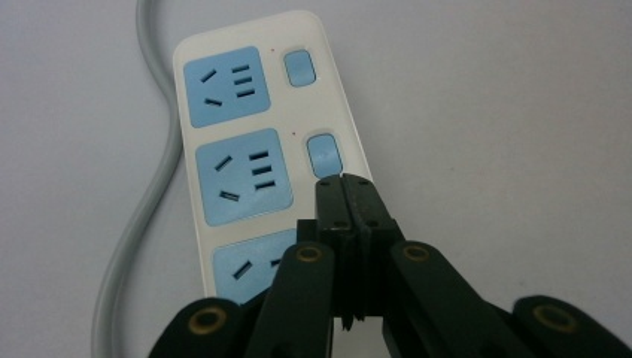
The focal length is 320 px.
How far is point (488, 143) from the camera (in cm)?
15.9
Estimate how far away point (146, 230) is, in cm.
15.2
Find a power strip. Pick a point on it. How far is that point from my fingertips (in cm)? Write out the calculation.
Where the fingertips would meet: at (343, 200), depth ≈ 11.4 cm
Power strip: at (270, 134), depth ≈ 13.1 cm
Ahead = object depth - fingertip depth = 13.1 - 11.4 = 1.7 cm
Right of the fingertips ≈ -2.8 cm
Down from the fingertips ≈ -2.5 cm
Total distance = √(ahead² + right² + down²) = √(1.7² + (-2.8)² + (-2.5)²) = 4.1 cm
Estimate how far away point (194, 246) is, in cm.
14.9
